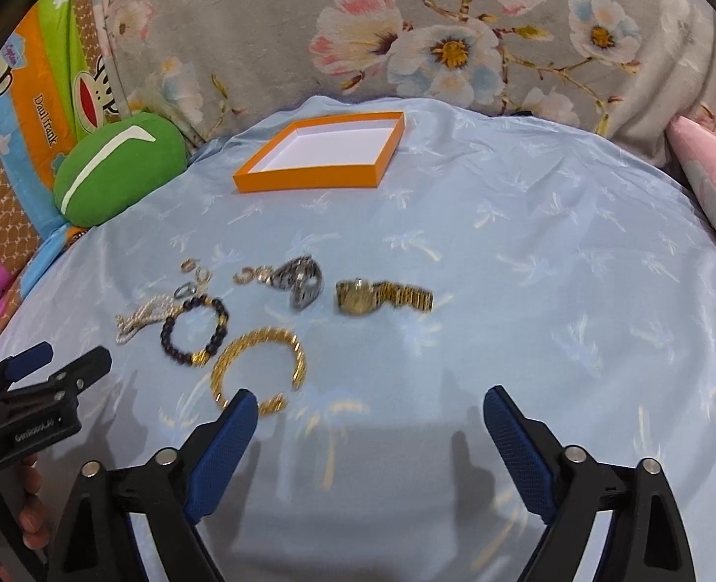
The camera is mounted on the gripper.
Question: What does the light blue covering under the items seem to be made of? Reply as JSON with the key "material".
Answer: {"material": "fabric"}

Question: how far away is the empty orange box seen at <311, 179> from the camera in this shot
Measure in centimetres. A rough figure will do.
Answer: About 36 cm from the camera.

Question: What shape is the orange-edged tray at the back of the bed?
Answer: Rectangular

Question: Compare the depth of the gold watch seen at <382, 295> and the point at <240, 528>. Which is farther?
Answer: It would be the gold watch seen at <382, 295>.

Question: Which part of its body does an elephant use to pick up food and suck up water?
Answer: Its trunk

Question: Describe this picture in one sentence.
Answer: Bracelets, watches and other small pieces of jewellery are laid out on a light blue sheet in front of an empty orange box, with gripper jaws at the bottom of the view.

